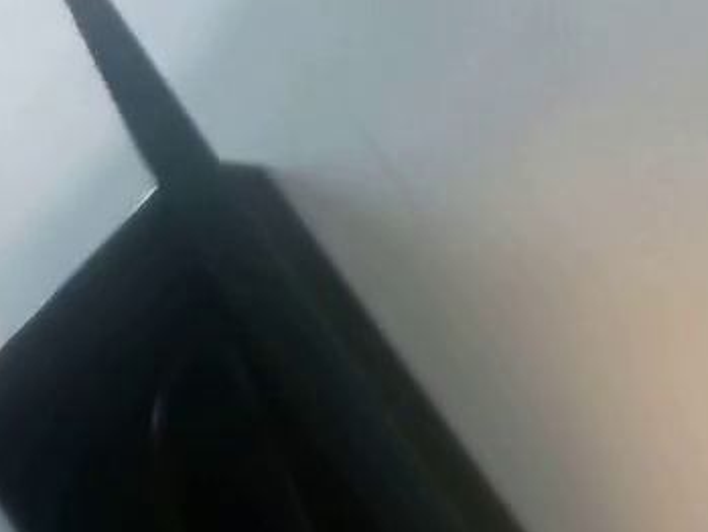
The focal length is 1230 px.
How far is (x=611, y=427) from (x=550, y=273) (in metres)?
0.035

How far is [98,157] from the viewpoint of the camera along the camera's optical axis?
1.081ft

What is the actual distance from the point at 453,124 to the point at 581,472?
0.269 ft

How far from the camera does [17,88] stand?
0.345 meters

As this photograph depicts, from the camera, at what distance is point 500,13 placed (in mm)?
274

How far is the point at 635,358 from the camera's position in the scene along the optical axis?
0.800ft

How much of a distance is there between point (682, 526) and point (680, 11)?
0.103m

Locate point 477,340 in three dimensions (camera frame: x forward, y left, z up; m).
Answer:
(0.264, -0.027, -0.016)

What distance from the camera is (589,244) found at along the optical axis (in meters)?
0.254

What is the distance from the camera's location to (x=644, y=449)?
24.0 cm

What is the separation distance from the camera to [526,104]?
10.58 inches

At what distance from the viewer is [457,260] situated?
0.882 feet

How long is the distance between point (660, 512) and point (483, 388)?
1.78 inches

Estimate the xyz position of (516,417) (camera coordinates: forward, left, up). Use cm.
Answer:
(25.6, -3.4, -3.2)

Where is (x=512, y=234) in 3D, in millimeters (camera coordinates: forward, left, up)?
(263, -34, 7)

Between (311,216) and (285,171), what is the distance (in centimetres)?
1.3

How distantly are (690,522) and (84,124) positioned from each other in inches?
7.45

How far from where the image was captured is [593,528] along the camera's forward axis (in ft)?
0.800
